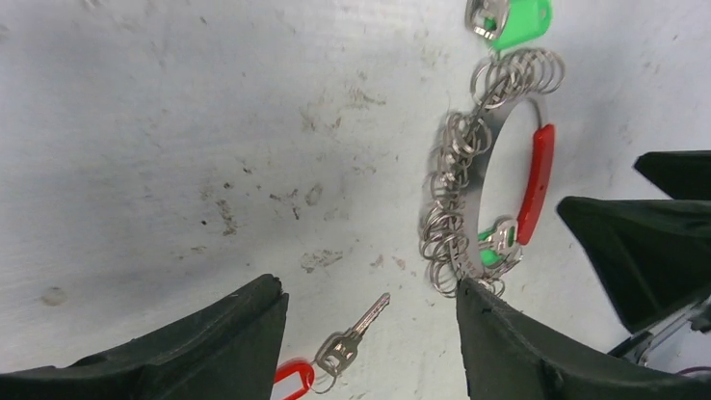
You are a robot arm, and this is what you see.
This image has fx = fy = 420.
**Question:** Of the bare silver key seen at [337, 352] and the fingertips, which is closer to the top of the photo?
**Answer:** The fingertips

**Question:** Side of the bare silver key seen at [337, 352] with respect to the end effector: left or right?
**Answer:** Left

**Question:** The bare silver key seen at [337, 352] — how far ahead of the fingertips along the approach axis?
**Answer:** 0.012 m

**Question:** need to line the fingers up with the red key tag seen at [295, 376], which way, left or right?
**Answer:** Left

